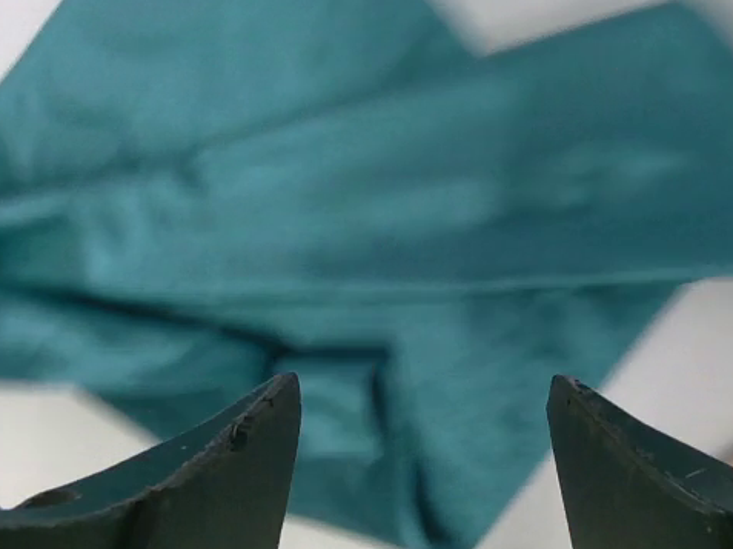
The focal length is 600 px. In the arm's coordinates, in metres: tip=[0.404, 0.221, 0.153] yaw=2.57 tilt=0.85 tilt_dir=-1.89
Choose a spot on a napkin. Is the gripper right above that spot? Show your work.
Napkin: at (391, 223)
Where the gripper would land: (500, 324)
Gap right in the picture ≈ -0.049 m
Gap up in the picture ≈ 0.047 m
Picture right, in the arm's axes = (cos(yaw), sin(yaw)) = (cos(2.57), sin(2.57)) = (-0.841, 0.541)
Picture up, in the arm's axes = (-sin(yaw), cos(yaw)) = (-0.541, -0.841)
Move = gap right × picture right + gap up × picture up = -0.049 × (-0.841, 0.541) + 0.047 × (-0.541, -0.841) = (0.016, -0.066) m
New position = tip + move = (0.404, 0.221) + (0.016, -0.066) = (0.420, 0.155) m
Length of the move = √(0.016² + (-0.066)²) = 0.068 m
Lined up (within 0.02 m)? 0.068 ≥ 0.02, so no
